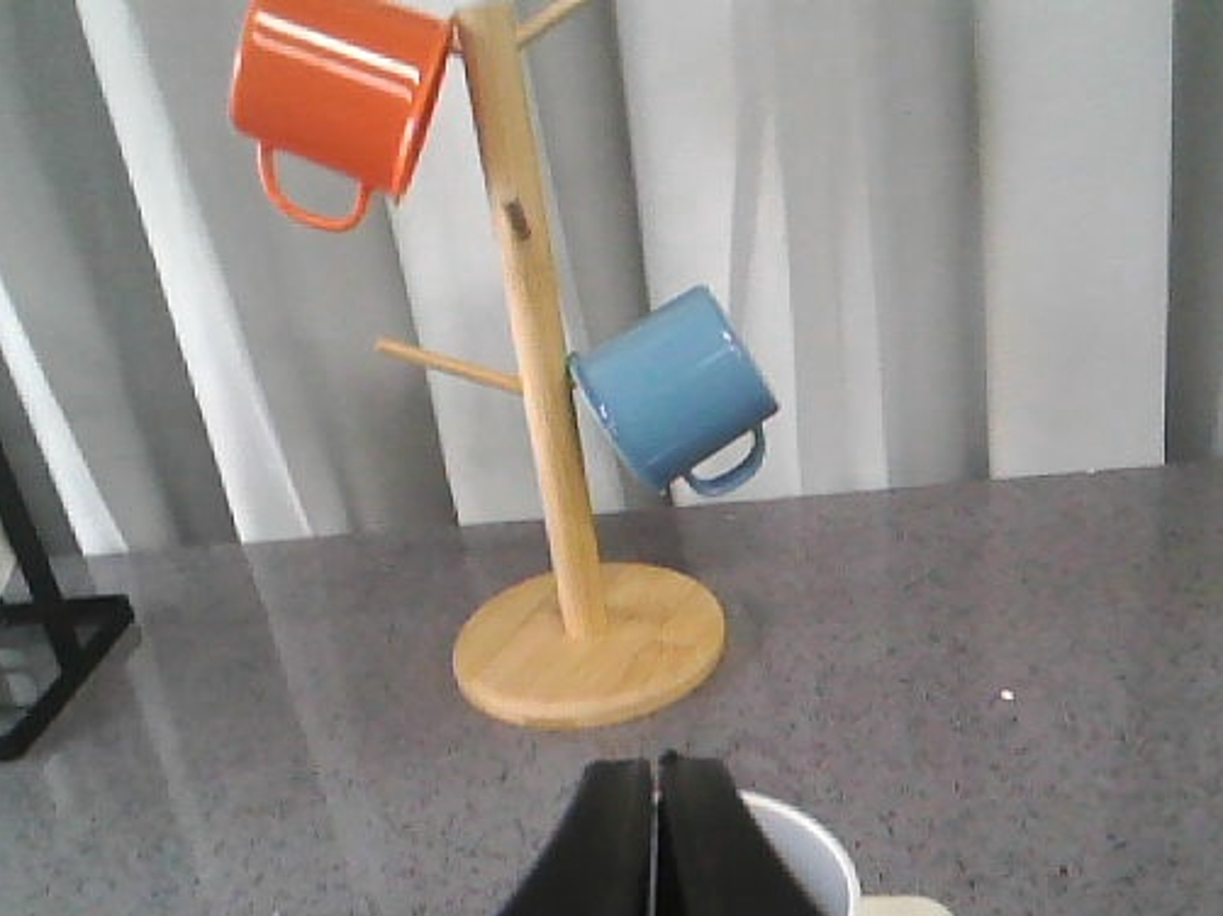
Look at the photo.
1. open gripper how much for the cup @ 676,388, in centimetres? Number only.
6.7
